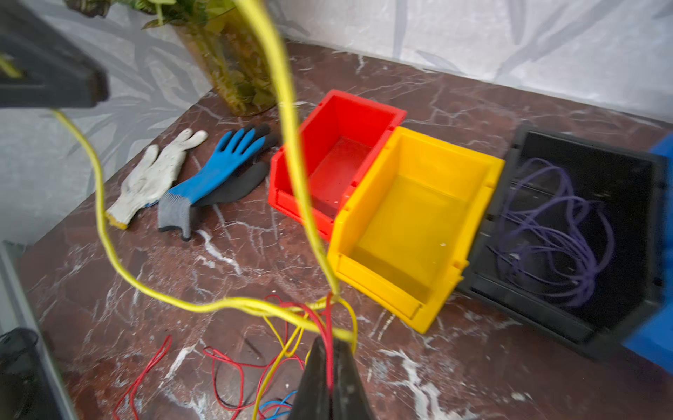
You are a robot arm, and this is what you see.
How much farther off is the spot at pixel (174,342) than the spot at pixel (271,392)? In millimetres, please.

About 44 mm.

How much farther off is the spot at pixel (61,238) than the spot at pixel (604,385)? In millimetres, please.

About 211 mm.

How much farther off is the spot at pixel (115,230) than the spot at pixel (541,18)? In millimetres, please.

About 61 mm.

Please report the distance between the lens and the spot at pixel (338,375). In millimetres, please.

About 72 mm.

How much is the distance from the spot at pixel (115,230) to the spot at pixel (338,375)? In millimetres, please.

About 503 mm.

